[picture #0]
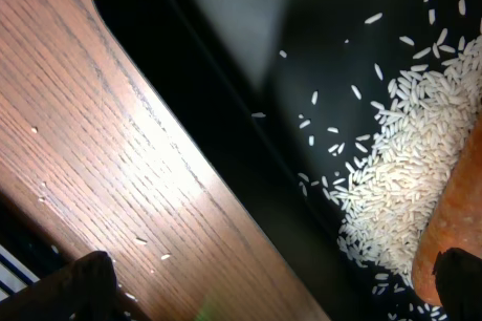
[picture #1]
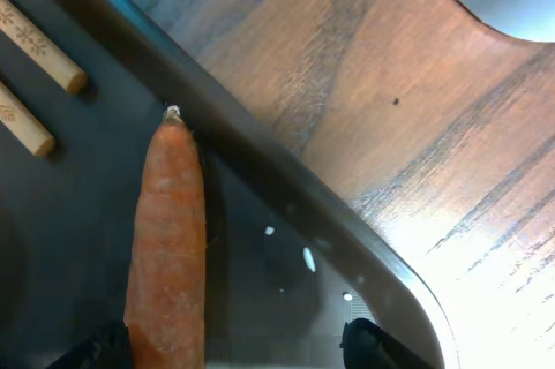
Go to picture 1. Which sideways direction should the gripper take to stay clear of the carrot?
right

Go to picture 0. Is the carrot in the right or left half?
right

